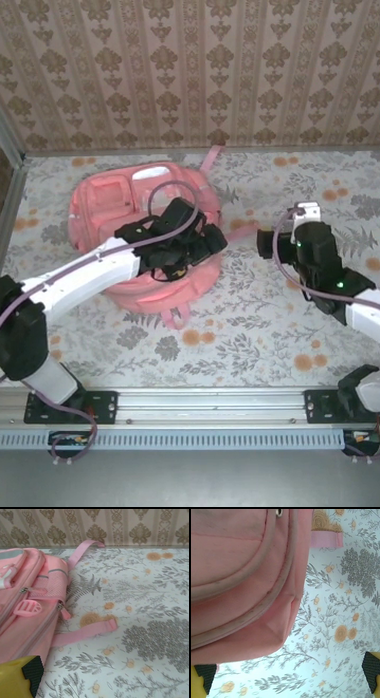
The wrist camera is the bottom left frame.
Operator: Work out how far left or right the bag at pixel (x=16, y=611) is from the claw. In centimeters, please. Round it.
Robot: left by 17 cm
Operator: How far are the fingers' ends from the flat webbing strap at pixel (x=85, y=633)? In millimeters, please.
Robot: 224 mm
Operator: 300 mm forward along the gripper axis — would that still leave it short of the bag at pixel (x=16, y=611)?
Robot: no
